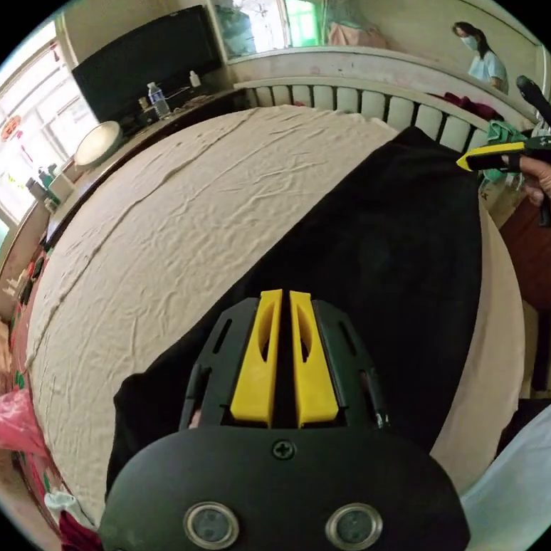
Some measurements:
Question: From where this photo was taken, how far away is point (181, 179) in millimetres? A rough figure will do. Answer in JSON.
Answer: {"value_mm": 506}

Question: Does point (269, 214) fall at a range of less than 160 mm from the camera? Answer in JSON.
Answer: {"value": false}

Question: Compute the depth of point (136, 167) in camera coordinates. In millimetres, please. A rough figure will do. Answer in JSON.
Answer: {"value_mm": 688}

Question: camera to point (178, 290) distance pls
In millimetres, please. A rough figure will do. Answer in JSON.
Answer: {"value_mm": 312}

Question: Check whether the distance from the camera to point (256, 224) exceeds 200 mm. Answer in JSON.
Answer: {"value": true}

